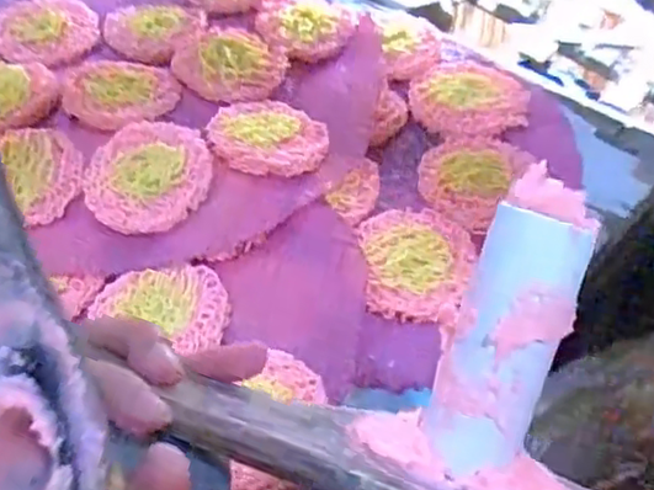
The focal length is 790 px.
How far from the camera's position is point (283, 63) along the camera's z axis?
0.572m

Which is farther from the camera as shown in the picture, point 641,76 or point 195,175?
point 641,76

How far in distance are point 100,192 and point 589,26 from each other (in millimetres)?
623

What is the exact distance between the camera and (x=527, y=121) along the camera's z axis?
0.560 m

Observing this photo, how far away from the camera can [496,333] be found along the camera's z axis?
24.4 centimetres

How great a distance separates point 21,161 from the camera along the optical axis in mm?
488

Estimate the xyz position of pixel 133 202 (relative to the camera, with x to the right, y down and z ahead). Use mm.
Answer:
(-118, -26, 474)

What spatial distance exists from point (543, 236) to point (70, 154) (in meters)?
0.344

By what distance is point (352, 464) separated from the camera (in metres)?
0.243

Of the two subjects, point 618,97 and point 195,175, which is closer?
point 195,175

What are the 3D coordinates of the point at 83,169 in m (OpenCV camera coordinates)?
(-0.153, -0.048, 0.487)

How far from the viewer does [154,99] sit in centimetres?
52.3

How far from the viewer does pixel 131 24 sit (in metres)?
0.600

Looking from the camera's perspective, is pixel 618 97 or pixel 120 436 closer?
pixel 120 436

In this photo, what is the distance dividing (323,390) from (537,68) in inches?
21.90

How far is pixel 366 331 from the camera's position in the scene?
1.429ft

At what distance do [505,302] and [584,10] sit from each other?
735 millimetres

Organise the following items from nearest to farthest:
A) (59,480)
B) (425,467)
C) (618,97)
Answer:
1. (59,480)
2. (425,467)
3. (618,97)

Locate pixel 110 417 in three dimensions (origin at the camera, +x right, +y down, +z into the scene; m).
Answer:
(-0.059, 0.047, 0.210)

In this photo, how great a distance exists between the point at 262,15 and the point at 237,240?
0.746 ft

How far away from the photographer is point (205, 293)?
0.445 meters

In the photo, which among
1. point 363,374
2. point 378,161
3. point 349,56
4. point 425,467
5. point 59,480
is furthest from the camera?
point 349,56

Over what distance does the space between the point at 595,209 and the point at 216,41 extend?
0.941ft
